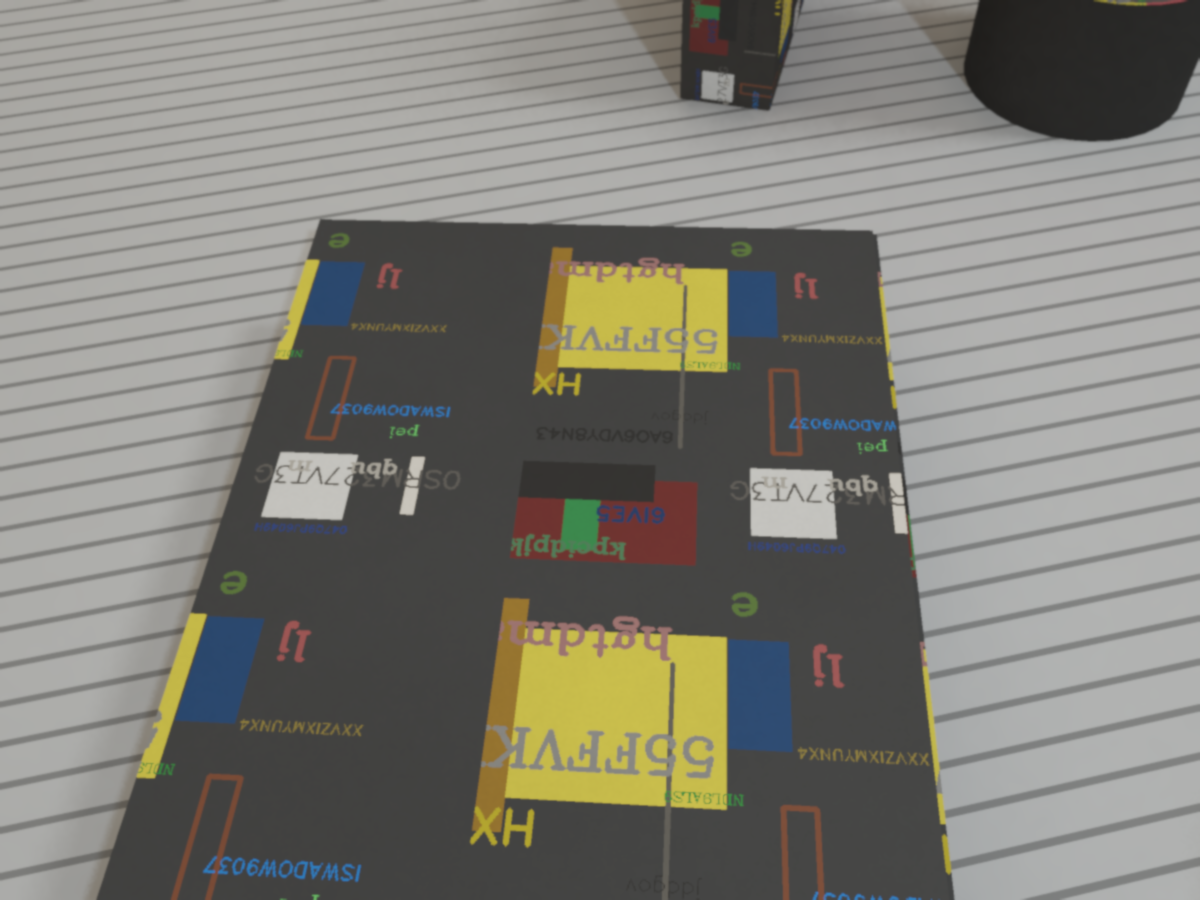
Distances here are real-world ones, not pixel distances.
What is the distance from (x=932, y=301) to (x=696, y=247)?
0.220 feet

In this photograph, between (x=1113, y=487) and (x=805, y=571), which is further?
(x=1113, y=487)

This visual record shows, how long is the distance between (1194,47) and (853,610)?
200 mm

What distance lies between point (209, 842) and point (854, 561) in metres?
0.110

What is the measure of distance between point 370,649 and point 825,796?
0.075 m

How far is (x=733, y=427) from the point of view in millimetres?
214

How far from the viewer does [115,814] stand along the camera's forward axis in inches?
8.04

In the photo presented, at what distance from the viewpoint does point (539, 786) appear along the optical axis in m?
0.173

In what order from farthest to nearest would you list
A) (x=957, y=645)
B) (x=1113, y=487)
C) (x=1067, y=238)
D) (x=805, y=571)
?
(x=1067, y=238) → (x=1113, y=487) → (x=957, y=645) → (x=805, y=571)

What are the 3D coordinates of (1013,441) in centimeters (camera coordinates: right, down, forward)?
(8.9, -0.2, 24.9)

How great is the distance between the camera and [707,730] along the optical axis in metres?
0.177

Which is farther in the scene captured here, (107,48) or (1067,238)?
(107,48)

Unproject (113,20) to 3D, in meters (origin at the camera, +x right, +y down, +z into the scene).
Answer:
(-0.153, -0.135, 0.364)

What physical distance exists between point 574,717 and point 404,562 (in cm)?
4.1

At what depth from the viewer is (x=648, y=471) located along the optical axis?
20.8 cm

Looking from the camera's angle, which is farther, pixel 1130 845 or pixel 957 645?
pixel 957 645

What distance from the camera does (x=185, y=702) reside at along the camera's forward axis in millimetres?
183

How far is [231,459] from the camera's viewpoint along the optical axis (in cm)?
25.3

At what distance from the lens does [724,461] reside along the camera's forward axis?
209 millimetres

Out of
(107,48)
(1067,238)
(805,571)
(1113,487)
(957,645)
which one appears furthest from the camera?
(107,48)

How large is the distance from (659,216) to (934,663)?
5.40 inches

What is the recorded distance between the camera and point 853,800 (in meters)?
0.170

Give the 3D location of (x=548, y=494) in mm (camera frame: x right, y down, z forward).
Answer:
(-9, 8, 206)
